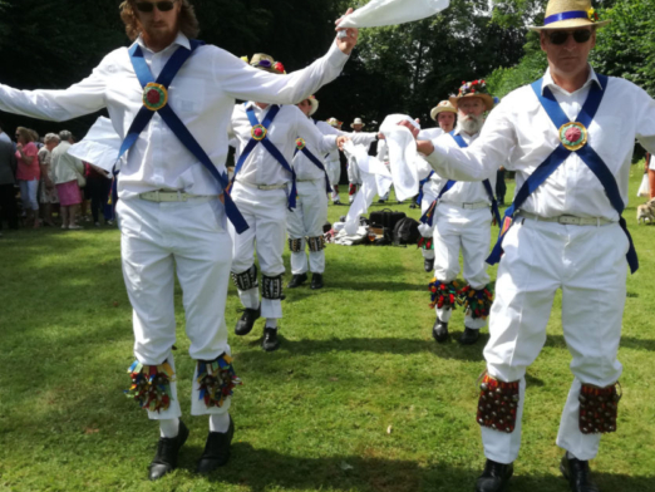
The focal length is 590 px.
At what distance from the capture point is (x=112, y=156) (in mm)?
3962

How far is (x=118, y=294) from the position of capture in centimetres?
786

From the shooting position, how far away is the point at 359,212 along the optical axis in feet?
20.6

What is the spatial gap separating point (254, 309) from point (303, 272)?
2.25 meters

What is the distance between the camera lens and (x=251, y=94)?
3.39 metres

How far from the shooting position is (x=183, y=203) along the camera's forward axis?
3.37 metres

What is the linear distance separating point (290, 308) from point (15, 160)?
8836 millimetres

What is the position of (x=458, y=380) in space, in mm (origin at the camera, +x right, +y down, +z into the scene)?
(1113, 1144, 4958)

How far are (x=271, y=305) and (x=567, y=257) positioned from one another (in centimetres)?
334

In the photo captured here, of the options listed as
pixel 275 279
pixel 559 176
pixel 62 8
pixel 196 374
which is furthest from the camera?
pixel 62 8

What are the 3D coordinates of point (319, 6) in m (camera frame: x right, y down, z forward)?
(-0.41, -12.37, 30.43)

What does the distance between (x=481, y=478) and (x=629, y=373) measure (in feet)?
7.88

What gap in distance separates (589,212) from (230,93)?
209 cm

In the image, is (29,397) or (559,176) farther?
(29,397)

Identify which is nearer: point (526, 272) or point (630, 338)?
point (526, 272)

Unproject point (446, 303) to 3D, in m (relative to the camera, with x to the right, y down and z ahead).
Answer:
(1.19, 0.57, 5.89)

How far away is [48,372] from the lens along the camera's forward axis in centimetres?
529

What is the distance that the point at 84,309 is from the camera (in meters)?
7.24

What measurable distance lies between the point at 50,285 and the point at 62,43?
13244 millimetres

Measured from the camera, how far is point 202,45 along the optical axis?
11.3 feet

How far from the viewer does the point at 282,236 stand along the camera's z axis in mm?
5905

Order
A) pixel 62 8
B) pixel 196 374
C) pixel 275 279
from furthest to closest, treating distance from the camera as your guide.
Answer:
1. pixel 62 8
2. pixel 275 279
3. pixel 196 374

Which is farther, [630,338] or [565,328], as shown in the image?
[630,338]
